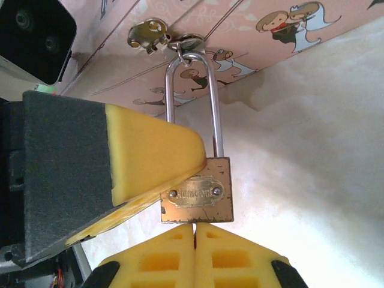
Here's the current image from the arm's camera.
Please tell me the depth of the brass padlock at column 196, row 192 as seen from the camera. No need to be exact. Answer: 9 centimeters
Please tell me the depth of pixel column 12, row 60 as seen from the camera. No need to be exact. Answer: 11 centimeters
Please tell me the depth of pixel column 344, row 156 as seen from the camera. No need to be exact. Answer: 11 centimeters
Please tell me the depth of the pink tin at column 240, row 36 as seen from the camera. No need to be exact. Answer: 10 centimeters
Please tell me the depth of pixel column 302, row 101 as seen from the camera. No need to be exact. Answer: 12 centimeters
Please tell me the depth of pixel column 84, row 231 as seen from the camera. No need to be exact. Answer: 8 centimeters
